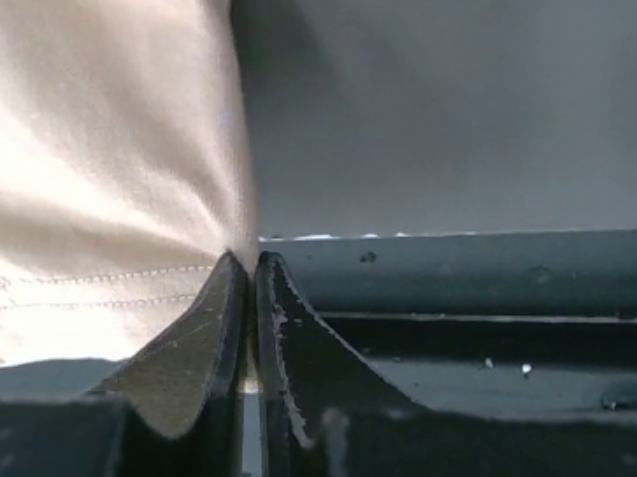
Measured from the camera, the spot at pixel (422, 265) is 19.3 centimetres away.
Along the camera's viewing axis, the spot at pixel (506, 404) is 19.5 centimetres out.
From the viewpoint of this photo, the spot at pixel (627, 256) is 17.1 centimetres away.
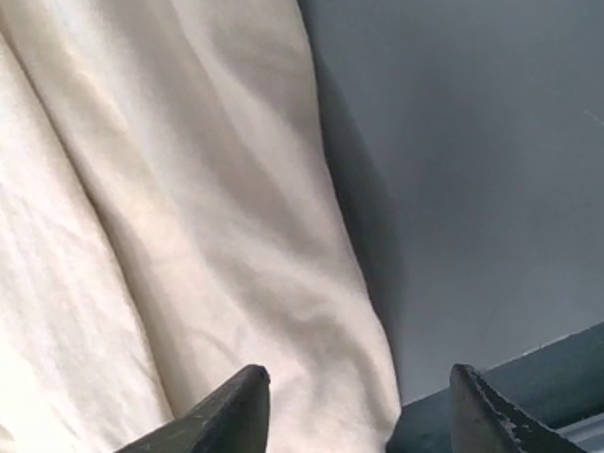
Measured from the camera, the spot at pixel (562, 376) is 18.6 centimetres away.
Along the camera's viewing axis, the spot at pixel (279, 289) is 19.3 centimetres out.
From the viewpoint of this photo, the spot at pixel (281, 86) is 17.8 centimetres away.
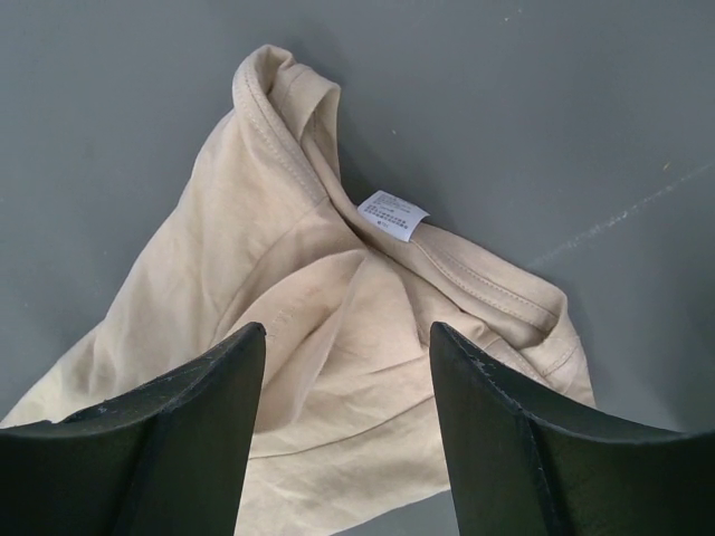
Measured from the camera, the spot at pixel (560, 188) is 21.2 centimetres away.
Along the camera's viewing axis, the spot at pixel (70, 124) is 28.9 centimetres out.
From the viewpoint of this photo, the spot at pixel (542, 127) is 20.9 centimetres away.
